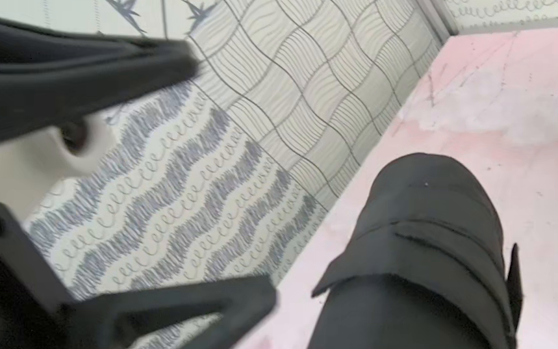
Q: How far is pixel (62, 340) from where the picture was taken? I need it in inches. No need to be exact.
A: 7 inches
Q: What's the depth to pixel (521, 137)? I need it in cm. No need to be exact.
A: 42 centimeters
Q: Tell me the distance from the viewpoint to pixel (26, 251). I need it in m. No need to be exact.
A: 0.18 meters
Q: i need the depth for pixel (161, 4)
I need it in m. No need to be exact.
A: 0.55 meters
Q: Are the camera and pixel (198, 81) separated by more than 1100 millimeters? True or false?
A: false
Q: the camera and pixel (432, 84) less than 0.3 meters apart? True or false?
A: false
